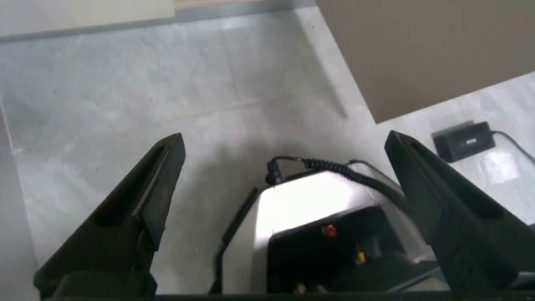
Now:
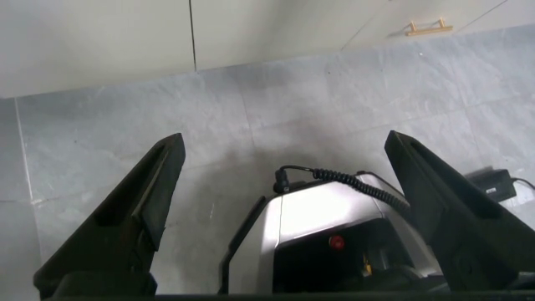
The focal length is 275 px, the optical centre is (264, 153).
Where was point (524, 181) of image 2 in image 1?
[503, 134]
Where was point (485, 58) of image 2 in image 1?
hidden
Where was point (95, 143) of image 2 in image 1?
[77, 94]
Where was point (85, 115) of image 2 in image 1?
[66, 66]
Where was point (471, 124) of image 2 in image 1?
hidden
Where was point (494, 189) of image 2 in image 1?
[474, 140]
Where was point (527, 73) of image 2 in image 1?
hidden
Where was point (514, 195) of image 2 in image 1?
[494, 146]
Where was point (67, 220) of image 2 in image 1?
[51, 170]
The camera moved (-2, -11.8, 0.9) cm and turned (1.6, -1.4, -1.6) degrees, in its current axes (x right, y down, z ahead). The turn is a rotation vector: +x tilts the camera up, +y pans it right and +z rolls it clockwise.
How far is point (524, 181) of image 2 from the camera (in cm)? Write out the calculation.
In image 1: (503, 134)
Lens distortion: small
Corrected for the turn = (503, 134) rotated by (-1.6, 1.4, 1.6) degrees = (515, 148)
Parallax in y = 148 - 181 = -33 px
Pixels from centre = 148 - 153 = -5 px
Depth = (focal length * move down - pixels from centre * move ahead) / parallax = (275 * (-11.8) - (-5) * 0.9) / (-33) = (-3245 - (-4.5)) / (-33) = -3240.5 / (-33) = 98.2 cm
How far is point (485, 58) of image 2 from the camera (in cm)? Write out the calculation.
In image 1: hidden, so can't triangulate
Depth by eye ~ 104.4 cm
